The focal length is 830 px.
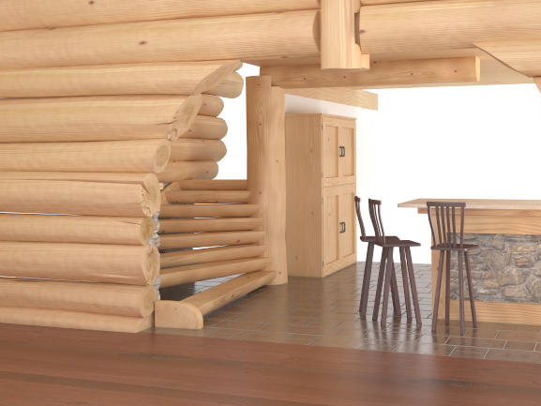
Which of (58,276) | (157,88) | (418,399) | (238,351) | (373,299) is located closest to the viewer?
(418,399)

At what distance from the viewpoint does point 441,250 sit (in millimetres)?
8512

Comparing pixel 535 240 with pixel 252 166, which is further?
pixel 252 166

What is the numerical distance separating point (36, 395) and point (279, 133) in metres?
6.07

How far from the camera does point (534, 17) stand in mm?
6972

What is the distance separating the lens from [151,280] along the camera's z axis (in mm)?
8658

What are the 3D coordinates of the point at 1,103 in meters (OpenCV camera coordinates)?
(-2.99, -1.11, 9.24)

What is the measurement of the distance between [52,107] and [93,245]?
155 centimetres

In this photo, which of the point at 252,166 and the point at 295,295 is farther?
the point at 252,166

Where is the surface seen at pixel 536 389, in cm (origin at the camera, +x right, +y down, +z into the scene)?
(203, 142, 639)

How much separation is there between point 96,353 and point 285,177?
15.7ft

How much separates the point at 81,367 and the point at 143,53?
125 inches

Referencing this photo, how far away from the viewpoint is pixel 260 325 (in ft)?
29.1

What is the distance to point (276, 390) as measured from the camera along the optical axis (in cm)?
645

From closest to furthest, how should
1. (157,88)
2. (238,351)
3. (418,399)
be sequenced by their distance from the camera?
(418,399) → (238,351) → (157,88)

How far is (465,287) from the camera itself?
9047 mm

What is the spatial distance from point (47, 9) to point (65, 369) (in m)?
3.91

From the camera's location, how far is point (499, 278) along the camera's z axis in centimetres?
889

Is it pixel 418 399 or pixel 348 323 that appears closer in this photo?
pixel 418 399

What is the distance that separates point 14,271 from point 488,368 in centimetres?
511

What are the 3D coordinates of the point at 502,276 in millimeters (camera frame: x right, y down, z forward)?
(2472, 779, 8888)

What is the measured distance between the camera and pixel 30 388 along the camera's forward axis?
6584mm

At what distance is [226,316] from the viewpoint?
939 centimetres
